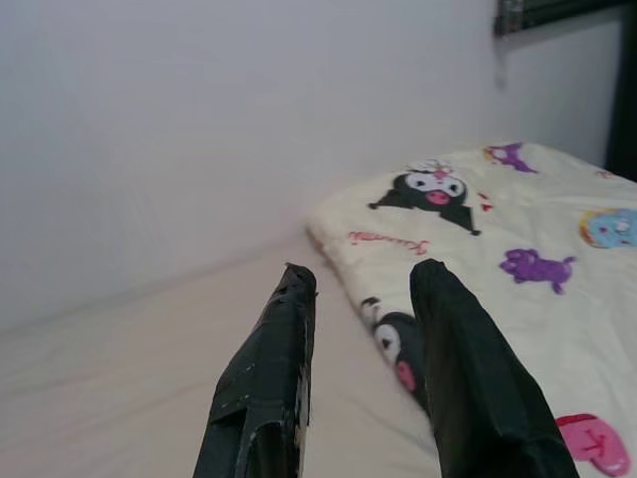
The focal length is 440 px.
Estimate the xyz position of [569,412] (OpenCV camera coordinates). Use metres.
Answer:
(0.264, 0.183, 0.459)

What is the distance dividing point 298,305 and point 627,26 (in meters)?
1.330

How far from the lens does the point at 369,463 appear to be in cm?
48.9

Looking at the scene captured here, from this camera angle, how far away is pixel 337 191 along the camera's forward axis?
925 mm

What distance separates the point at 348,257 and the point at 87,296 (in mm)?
512

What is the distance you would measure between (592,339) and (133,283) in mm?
773

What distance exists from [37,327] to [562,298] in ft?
2.959

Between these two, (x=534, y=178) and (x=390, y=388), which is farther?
(x=534, y=178)

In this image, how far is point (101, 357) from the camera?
73.6 centimetres

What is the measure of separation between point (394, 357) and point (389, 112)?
0.551m

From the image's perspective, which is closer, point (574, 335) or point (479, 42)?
point (574, 335)

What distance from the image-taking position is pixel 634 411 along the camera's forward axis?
17.70 inches

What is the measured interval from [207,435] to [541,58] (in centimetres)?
118.9

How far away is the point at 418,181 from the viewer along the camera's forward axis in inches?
35.25

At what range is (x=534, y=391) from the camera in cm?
6.8

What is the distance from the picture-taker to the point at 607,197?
2.689 feet

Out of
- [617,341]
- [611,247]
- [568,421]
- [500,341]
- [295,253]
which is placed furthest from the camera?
[295,253]

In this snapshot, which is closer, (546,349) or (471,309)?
(471,309)

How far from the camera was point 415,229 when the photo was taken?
79.8 cm

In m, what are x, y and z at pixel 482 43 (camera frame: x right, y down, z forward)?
(0.357, -0.426, 0.948)

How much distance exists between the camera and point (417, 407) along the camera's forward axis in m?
0.539

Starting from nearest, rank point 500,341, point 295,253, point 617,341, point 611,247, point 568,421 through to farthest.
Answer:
point 500,341 → point 568,421 → point 617,341 → point 611,247 → point 295,253

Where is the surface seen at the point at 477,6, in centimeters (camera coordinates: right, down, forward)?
(33.2, -48.6, 91.1)
